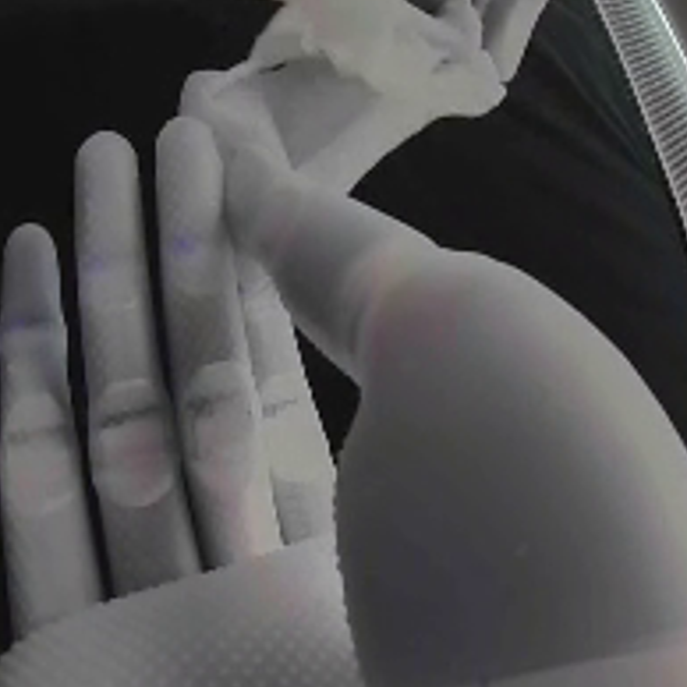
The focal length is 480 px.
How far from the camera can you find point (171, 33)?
1.998ft

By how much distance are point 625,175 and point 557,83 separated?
0.951ft

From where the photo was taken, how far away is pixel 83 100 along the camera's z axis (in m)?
0.521

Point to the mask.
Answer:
[299,1]

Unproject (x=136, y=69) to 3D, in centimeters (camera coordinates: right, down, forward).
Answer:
(-28.1, -29.1, 56.7)

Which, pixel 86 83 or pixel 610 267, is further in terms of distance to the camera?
pixel 610 267

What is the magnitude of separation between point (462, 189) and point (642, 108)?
115.4cm

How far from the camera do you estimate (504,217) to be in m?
0.833

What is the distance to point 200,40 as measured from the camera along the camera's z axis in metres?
0.627

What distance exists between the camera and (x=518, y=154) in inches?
36.39

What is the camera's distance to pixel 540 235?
2.859 feet

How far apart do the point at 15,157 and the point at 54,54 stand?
141 millimetres

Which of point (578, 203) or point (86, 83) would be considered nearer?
point (86, 83)

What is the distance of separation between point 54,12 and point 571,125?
1.147 metres

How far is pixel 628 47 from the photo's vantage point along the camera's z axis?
4.742 ft

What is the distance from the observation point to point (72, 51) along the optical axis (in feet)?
1.743

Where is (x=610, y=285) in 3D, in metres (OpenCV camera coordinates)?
(0.593, -0.101, 0.955)
